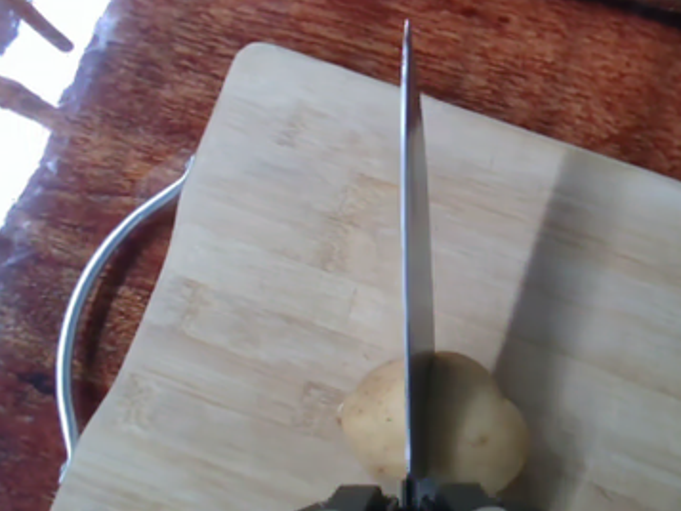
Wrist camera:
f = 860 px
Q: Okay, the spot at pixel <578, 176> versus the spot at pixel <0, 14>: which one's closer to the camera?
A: spot at pixel <578, 176>
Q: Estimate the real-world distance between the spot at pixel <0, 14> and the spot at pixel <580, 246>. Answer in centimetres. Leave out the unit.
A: 25.7
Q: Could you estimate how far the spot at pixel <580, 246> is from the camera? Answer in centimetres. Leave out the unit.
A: 31.9
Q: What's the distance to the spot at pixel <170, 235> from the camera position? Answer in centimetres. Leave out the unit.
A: 35.4
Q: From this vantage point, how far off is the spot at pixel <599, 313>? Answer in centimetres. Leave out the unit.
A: 31.4
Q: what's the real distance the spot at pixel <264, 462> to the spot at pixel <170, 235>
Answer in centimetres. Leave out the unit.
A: 9.9
